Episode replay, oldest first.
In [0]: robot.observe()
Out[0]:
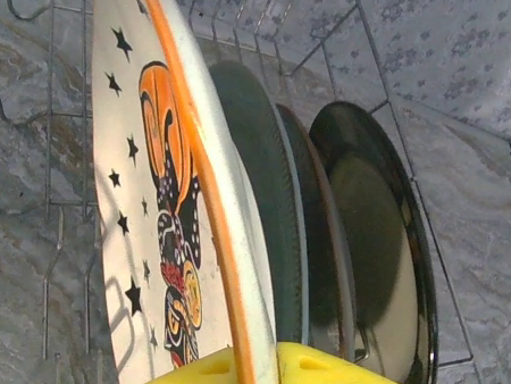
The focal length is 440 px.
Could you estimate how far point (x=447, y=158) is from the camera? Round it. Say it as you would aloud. sixty centimetres
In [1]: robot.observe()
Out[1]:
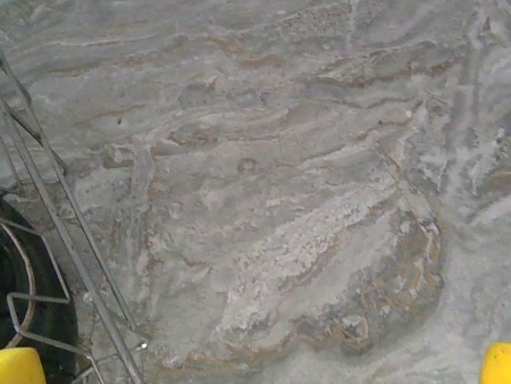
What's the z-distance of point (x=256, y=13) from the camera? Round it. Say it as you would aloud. thirty-eight centimetres
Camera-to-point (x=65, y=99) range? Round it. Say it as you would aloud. thirty-eight centimetres
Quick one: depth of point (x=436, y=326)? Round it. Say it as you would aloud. twenty-seven centimetres
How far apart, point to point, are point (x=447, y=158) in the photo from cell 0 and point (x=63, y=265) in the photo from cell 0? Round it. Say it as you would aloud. fifty centimetres
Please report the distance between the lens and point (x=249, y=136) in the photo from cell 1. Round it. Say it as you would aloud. thirty-four centimetres
